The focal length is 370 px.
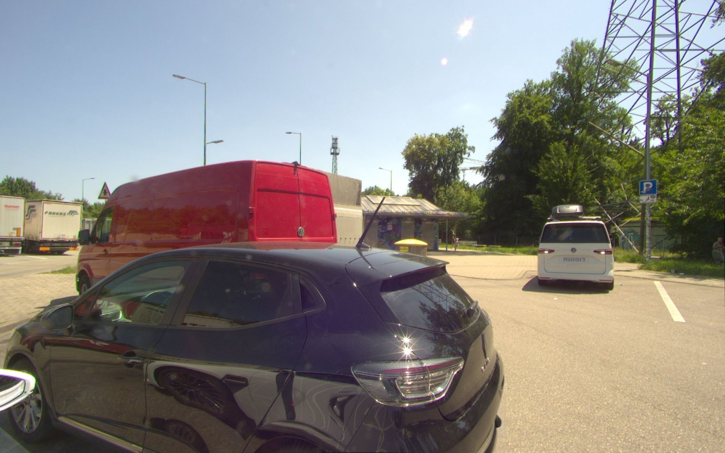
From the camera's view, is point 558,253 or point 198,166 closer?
point 198,166

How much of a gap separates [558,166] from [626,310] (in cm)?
2737

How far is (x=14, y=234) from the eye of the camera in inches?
989

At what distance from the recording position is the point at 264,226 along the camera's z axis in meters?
5.03

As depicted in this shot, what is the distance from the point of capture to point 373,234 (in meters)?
29.1

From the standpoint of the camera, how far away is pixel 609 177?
4980 cm

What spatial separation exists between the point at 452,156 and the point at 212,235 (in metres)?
60.8

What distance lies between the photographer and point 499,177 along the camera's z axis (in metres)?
50.1

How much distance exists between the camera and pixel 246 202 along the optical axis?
194 inches

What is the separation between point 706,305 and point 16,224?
35.4 meters

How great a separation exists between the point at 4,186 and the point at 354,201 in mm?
79906

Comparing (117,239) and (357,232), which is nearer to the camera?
(117,239)

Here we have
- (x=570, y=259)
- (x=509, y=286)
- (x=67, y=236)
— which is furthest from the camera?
(x=67, y=236)

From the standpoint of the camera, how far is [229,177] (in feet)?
17.0

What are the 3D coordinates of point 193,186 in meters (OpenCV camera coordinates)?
(-2.62, -0.70, 5.72)

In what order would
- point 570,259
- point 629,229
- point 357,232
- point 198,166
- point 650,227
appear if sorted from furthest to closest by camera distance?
point 629,229
point 650,227
point 570,259
point 357,232
point 198,166

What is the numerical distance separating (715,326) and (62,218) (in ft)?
119

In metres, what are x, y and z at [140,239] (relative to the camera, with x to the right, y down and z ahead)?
(-3.95, 0.10, 6.58)

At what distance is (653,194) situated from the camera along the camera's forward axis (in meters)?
15.6

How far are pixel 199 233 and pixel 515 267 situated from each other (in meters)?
15.0

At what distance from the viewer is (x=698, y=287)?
10.7 meters

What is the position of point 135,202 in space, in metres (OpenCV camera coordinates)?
(-4.22, -0.56, 6.87)

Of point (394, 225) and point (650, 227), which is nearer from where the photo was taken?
point (394, 225)
